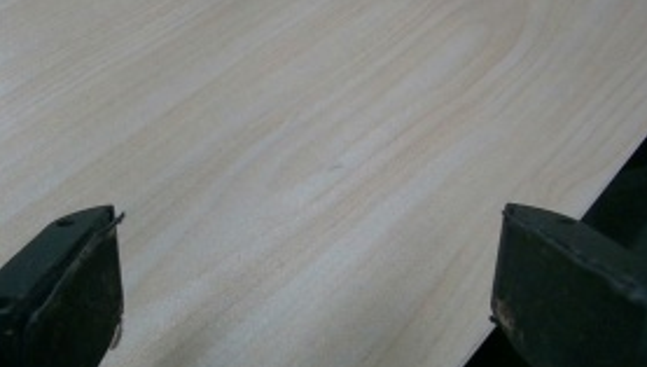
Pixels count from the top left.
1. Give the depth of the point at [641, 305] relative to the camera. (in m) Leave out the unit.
0.067
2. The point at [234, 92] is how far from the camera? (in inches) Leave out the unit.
6.4
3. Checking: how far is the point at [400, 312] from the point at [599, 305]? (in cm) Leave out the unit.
6.0
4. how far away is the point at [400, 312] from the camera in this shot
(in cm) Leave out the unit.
12.9
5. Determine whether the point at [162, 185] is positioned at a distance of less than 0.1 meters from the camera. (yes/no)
no
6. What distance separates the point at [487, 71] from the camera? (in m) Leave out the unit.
0.179
